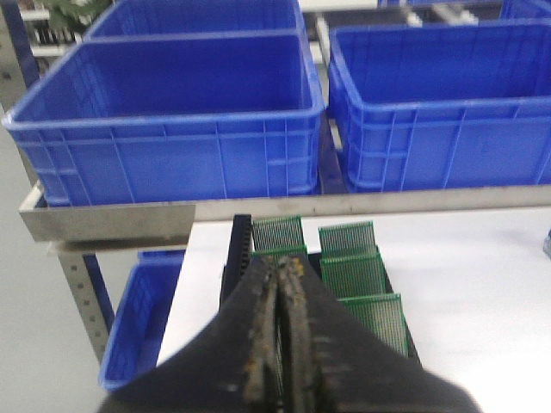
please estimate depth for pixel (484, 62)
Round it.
83 cm
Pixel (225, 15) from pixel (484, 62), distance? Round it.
61 cm
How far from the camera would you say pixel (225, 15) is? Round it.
106 cm
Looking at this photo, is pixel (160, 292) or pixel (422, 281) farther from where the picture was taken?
pixel (160, 292)
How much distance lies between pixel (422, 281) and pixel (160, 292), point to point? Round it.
77 cm
